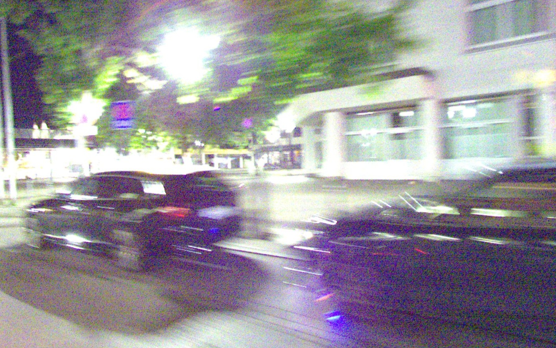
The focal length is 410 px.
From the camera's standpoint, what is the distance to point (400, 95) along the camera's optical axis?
57.0 ft

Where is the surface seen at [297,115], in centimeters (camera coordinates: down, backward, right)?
(-326, -2377, 111)

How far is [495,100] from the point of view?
693 inches

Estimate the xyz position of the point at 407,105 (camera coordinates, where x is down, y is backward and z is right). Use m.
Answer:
(-3.08, -19.38, 5.93)

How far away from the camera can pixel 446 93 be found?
17.4 m

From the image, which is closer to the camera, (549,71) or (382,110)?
(549,71)

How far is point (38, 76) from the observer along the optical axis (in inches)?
441

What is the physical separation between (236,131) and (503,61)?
19.0 metres

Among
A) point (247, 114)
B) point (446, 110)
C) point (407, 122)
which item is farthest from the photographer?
point (247, 114)

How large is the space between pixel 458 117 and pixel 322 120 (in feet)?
27.8

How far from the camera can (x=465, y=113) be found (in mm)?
18318

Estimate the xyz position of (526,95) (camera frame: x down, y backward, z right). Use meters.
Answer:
(-2.99, -16.69, 9.60)

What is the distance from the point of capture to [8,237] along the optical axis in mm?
8575

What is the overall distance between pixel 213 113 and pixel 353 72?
24.0 meters

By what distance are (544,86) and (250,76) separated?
1233 centimetres

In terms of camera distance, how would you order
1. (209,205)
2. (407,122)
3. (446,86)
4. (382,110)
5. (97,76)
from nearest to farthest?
(209,205) < (97,76) < (446,86) < (382,110) < (407,122)

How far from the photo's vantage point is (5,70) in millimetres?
14614

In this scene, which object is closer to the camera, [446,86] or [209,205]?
[209,205]

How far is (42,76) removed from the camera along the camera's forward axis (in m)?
10.7

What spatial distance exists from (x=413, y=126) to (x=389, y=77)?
40.2ft

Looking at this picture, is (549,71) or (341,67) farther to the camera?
(549,71)

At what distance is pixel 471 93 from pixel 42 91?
15.4 metres

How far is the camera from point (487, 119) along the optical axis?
17502mm
